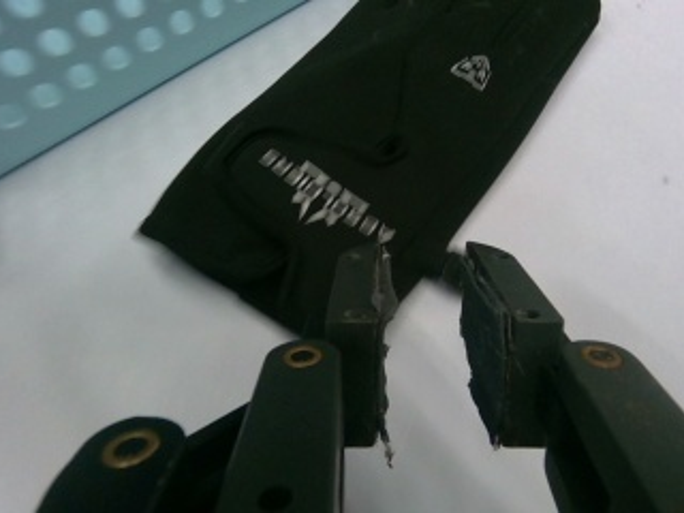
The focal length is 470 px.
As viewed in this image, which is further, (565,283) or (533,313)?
(565,283)

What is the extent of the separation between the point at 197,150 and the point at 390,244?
0.08 meters

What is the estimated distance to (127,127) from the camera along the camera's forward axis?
0.678ft

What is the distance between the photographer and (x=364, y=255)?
107 millimetres

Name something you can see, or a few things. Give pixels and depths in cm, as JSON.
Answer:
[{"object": "glove", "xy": [381, 140], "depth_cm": 17.3}]

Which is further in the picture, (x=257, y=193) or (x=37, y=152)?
(x=37, y=152)

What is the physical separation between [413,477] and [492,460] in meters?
0.02

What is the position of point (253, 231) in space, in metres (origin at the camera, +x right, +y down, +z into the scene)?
(-0.030, -0.008, 0.163)

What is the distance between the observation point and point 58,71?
18.6cm

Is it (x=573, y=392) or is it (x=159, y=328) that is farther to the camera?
(x=159, y=328)

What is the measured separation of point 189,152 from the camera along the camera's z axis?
0.20 m

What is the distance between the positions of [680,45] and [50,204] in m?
0.27

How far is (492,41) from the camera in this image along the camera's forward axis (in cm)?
19.3

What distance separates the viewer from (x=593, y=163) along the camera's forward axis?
0.17 m

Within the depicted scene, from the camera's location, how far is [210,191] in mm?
170

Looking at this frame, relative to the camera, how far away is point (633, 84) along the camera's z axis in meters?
0.18

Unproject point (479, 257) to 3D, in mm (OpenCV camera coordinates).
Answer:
(30, 0, 100)

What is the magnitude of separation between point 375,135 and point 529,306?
113mm
